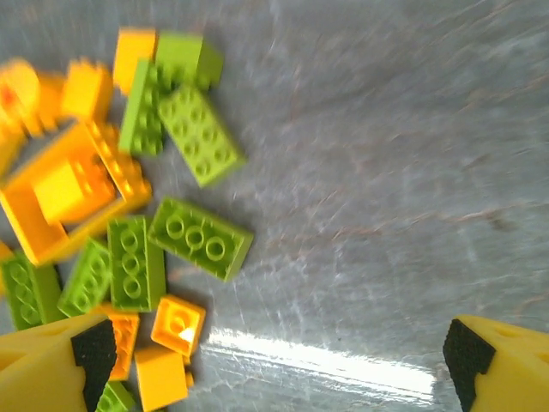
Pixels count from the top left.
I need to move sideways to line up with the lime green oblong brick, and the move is 5 centimetres left.
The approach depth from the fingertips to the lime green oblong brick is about 13 centimetres.
